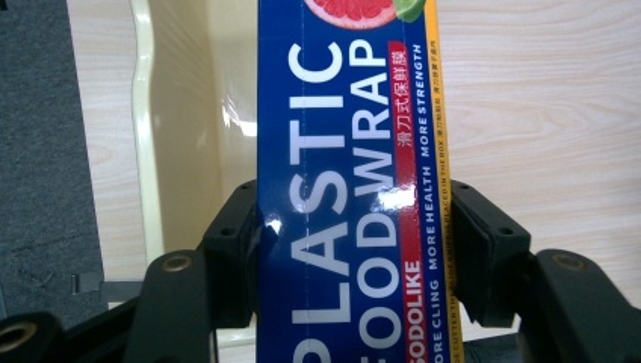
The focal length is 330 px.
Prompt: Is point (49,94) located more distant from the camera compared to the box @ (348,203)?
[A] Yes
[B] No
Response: [A] Yes

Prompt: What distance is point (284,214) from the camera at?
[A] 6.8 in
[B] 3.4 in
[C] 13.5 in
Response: [B] 3.4 in

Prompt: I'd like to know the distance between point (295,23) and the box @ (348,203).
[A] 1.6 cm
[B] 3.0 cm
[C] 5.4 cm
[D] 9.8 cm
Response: [C] 5.4 cm

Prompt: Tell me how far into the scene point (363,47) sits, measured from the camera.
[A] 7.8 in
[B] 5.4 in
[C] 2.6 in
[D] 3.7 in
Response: [D] 3.7 in

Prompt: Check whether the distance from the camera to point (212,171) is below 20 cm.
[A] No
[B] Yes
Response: [A] No

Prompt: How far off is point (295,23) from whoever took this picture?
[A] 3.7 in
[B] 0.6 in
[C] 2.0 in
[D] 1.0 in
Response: [A] 3.7 in

